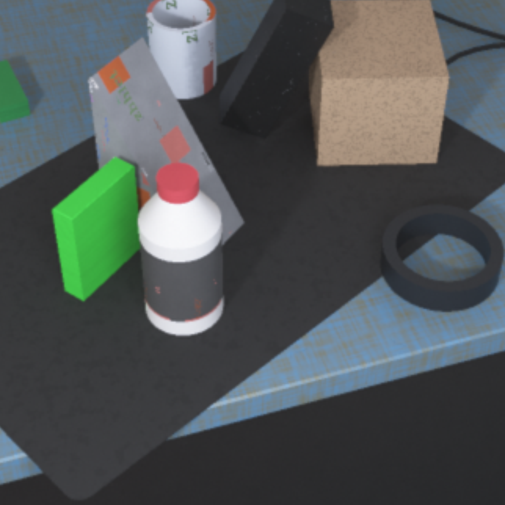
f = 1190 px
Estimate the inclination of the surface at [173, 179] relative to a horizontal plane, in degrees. 0
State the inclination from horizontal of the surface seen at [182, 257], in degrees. 90
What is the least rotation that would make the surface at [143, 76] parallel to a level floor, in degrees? 57
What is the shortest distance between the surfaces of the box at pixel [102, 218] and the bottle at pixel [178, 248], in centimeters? 4
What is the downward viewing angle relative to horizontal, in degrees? 46
